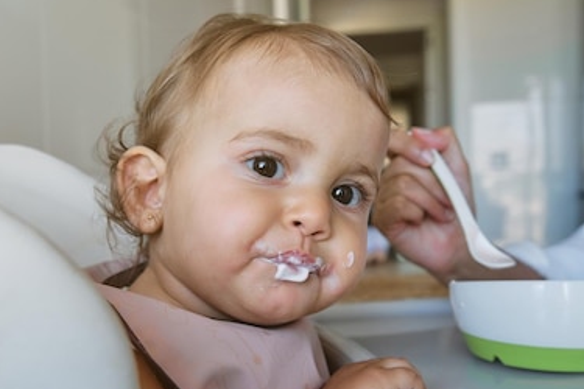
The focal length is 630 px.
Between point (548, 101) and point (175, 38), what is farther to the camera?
point (548, 101)

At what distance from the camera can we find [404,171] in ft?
2.61

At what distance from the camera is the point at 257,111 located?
456 mm

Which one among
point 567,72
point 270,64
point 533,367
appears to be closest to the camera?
point 270,64

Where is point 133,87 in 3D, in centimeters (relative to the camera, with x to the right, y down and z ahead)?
(-29, -19, 117)

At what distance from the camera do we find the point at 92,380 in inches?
8.1

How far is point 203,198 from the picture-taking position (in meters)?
0.45

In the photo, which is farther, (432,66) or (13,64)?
(432,66)

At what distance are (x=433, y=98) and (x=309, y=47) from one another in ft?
13.6

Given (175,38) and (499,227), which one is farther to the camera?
(499,227)

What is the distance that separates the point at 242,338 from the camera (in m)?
0.46

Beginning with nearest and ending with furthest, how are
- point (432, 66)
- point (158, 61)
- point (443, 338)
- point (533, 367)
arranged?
point (533, 367), point (443, 338), point (158, 61), point (432, 66)

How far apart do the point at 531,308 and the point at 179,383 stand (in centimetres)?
31

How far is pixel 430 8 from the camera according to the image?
4757 millimetres

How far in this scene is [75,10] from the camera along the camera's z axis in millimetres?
949

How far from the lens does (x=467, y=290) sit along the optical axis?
0.58m

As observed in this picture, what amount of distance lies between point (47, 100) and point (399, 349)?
56cm

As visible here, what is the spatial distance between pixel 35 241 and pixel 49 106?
2.30 feet

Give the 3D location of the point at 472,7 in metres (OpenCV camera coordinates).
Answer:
(0.91, -0.94, 3.30)

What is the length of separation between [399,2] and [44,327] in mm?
4858

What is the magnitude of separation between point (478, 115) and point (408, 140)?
2.72 metres

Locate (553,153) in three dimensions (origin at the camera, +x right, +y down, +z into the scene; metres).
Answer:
(1.33, -0.21, 3.27)

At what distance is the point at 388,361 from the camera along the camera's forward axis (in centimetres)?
47
